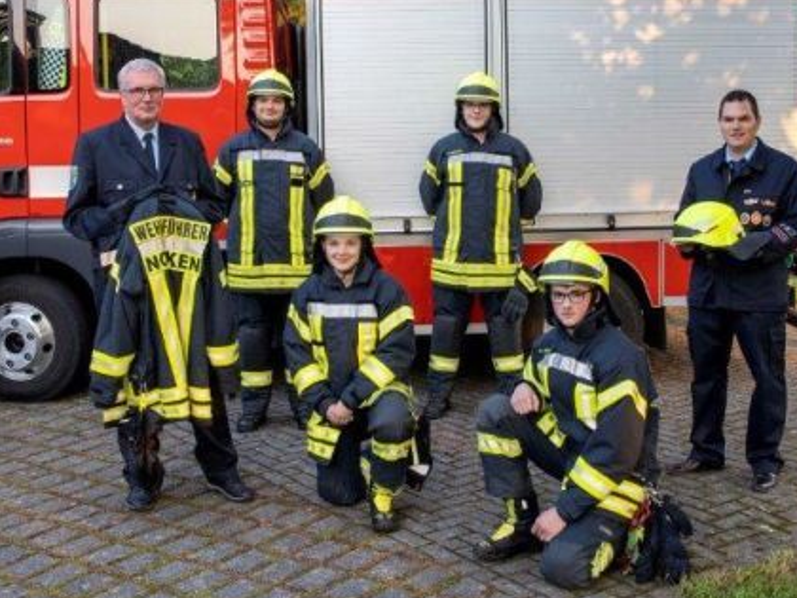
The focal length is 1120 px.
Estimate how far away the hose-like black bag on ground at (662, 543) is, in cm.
396.3
